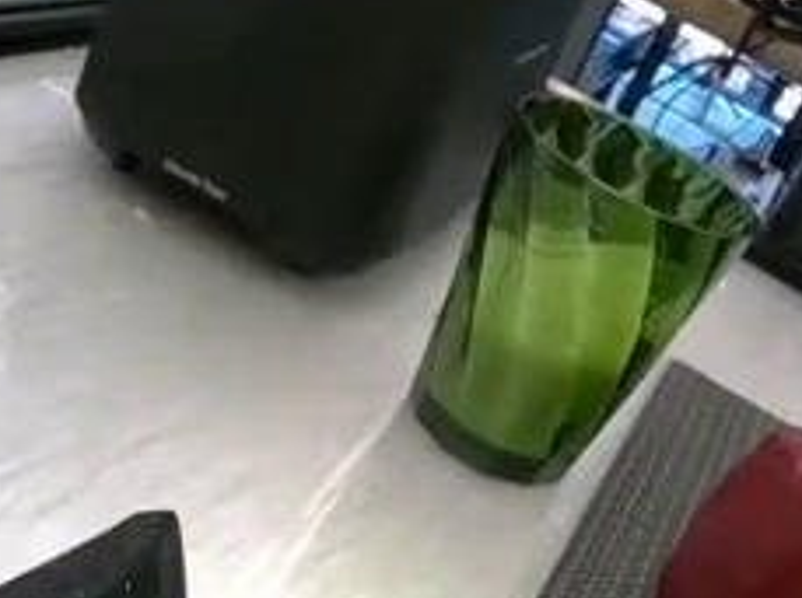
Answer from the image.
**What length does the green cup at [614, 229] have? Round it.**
13 cm

